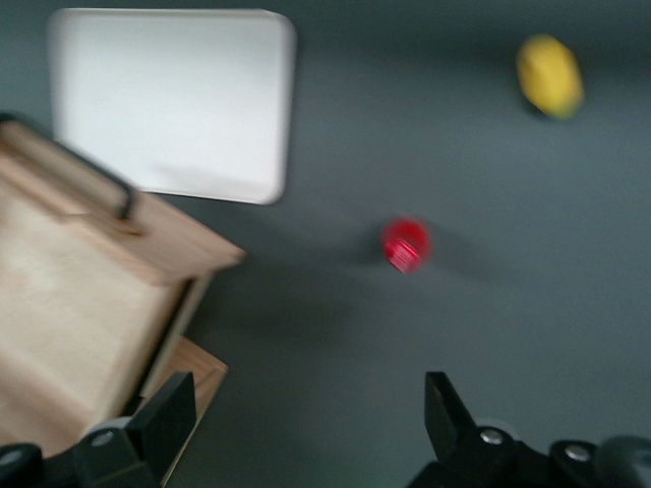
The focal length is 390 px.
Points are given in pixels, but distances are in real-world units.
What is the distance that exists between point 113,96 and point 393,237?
49.8cm

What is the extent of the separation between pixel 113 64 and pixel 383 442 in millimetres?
732

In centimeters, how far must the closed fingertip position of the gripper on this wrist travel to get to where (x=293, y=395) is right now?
52.7

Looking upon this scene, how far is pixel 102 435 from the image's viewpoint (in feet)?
0.33

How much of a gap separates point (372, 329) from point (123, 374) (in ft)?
1.15

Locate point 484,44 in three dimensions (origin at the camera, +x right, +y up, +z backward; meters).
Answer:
(0.200, 0.259, -0.502)

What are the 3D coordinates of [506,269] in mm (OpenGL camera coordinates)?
(245, -35, -544)

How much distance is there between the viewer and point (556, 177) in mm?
512

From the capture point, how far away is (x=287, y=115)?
1.858 ft

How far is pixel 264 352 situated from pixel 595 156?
551 millimetres

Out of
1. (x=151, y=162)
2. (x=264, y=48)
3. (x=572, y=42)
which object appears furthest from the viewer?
(x=151, y=162)

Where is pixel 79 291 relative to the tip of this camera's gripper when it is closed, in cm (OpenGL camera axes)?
(-22.7, 0.9, -21.3)

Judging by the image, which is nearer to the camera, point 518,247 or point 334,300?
point 518,247

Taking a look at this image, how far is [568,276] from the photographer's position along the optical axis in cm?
53.0

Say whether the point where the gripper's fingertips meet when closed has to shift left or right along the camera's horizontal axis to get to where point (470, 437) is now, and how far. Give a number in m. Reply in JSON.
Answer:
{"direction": "right", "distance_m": 0.045}

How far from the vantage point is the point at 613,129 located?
0.49 meters

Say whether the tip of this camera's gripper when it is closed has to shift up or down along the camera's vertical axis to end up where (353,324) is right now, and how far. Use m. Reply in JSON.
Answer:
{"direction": "down", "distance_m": 0.070}

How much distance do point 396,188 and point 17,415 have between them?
52.0 centimetres

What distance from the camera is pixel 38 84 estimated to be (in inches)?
24.87

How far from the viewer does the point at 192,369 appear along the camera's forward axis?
61.2 cm

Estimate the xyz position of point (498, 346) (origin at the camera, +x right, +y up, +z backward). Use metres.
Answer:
(0.244, -0.147, -0.564)

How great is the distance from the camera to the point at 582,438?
563 millimetres

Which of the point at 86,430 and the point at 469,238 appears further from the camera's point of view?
the point at 469,238

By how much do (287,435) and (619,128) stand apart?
662mm

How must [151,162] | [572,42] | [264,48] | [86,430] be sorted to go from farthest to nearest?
[151,162]
[264,48]
[572,42]
[86,430]

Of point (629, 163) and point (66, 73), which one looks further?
point (66, 73)

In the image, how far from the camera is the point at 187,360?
2.046ft
